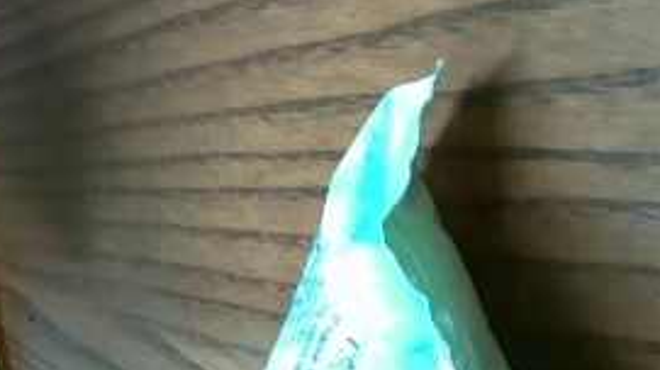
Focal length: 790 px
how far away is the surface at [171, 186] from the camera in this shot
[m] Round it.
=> About 0.16 m.
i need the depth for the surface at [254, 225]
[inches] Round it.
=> About 6 in.
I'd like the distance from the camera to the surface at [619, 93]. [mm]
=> About 86 mm.
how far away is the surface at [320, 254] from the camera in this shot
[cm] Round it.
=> About 10 cm.
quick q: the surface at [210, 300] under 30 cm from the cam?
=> Yep.
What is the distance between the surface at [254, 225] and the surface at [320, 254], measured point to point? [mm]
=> About 46 mm.
